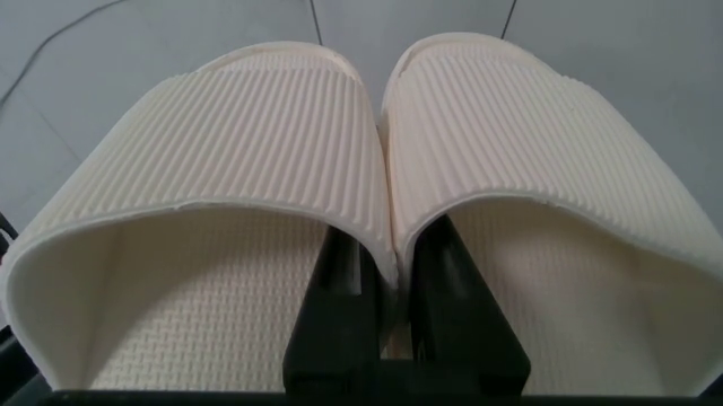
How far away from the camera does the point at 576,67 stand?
0.303 meters

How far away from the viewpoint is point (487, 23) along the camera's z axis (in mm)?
330

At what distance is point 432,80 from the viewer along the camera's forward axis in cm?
13.2

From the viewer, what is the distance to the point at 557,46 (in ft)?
0.987

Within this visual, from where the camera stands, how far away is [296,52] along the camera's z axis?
0.554 feet

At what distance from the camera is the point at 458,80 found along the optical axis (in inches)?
5.08

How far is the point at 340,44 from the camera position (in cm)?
53.8
